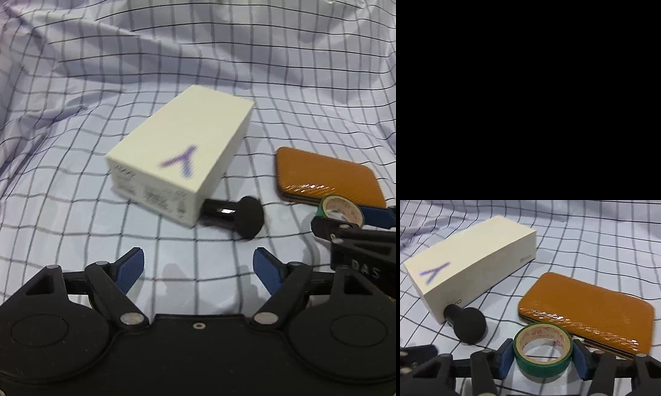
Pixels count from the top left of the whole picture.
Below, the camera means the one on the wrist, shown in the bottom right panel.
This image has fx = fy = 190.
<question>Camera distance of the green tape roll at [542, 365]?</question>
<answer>11.8 cm.</answer>
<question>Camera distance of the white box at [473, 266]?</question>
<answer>21.6 cm.</answer>
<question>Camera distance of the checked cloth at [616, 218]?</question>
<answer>35.7 cm.</answer>
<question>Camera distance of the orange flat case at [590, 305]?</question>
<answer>20.9 cm.</answer>
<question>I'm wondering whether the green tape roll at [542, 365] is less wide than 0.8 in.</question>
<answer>No.</answer>
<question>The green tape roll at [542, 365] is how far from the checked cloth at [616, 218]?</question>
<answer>35.2 cm.</answer>
